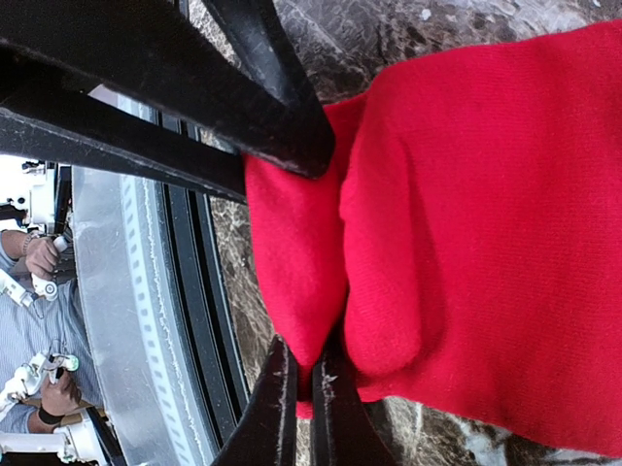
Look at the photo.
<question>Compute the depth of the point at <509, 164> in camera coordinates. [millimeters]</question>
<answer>Roughly 52 mm from the viewpoint.</answer>
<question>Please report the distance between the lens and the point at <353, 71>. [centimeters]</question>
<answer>The camera is 8.0 cm from the point at <353, 71>.</answer>
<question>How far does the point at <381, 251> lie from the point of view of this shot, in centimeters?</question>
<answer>6.6 cm from the camera.</answer>
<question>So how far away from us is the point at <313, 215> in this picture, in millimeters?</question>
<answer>Approximately 74 mm.</answer>
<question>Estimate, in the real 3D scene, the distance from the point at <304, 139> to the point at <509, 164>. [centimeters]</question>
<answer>4.1 cm or so.</answer>
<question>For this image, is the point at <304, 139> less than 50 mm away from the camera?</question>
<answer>No</answer>
